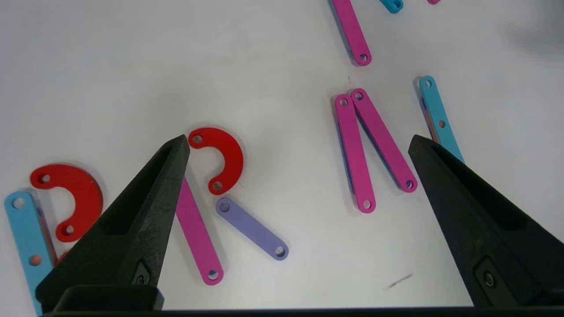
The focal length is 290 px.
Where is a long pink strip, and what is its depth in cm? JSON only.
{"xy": [349, 131], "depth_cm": 30.5}
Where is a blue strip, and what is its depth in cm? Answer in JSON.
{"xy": [26, 229], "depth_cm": 23.7}
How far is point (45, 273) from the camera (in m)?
0.237
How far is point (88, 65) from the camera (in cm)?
27.4
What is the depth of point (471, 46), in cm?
36.4
